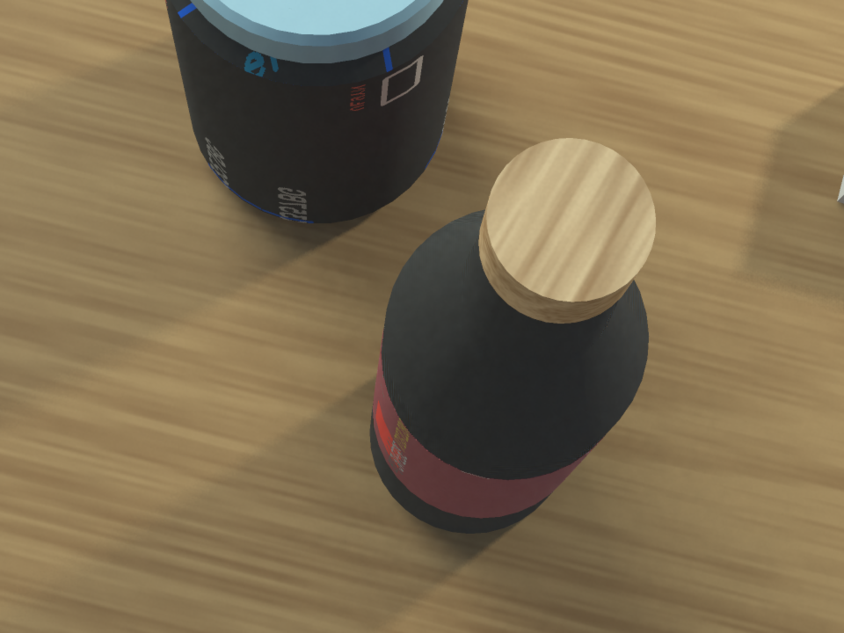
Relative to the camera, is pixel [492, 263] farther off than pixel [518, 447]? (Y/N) N
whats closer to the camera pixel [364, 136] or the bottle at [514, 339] The bottle at [514, 339] is closer to the camera.
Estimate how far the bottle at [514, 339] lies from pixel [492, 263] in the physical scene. Around 3.2 centimetres, point to point.
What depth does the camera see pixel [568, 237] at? Its depth is about 32.0 centimetres.
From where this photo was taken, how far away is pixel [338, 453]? Somewhere near 54.2 centimetres.
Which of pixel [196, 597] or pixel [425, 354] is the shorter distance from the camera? Pixel [425, 354] is the nearer one.
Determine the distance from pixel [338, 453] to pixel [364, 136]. Straight line: 10.9 centimetres.
